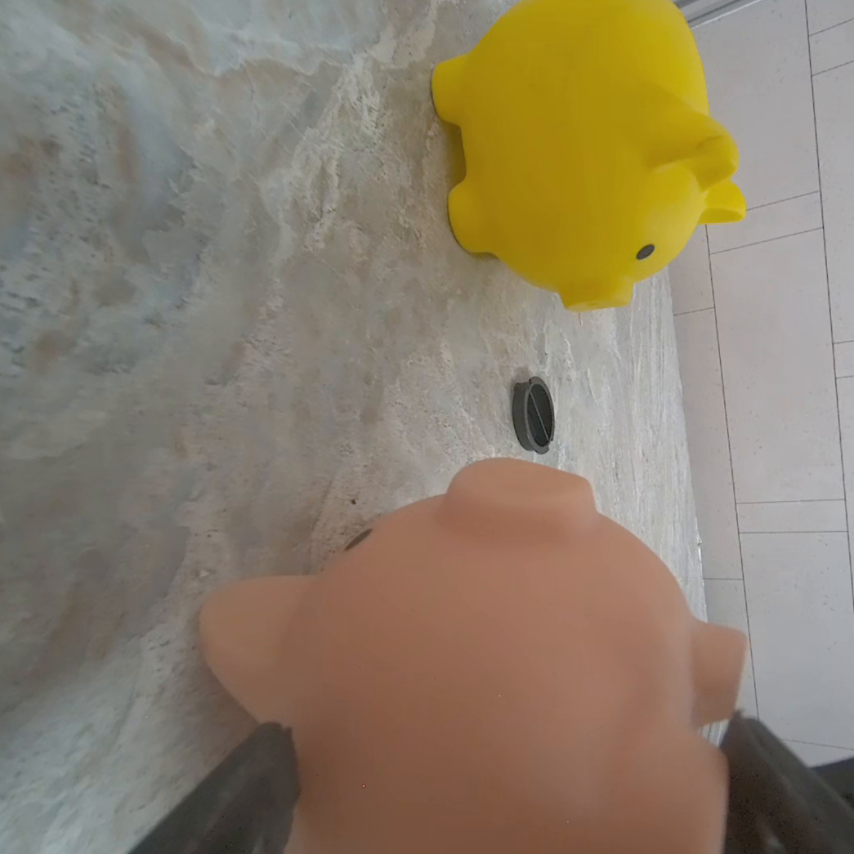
does the gripper need to shift right to line up with the yellow piggy bank
Yes or no?
yes
In the picture from the camera on the wrist, what's the up/down difference between the yellow piggy bank and the gripper's direction line? Round it.
From the hand camera's perspective, the yellow piggy bank is offset from the gripper centerline by 8 cm up.
How far does the hand need to go straight ahead to be even with the yellow piggy bank? Round it.
Only counting the approach direction, the yellow piggy bank is forward of the fingertip plane by 16 cm.
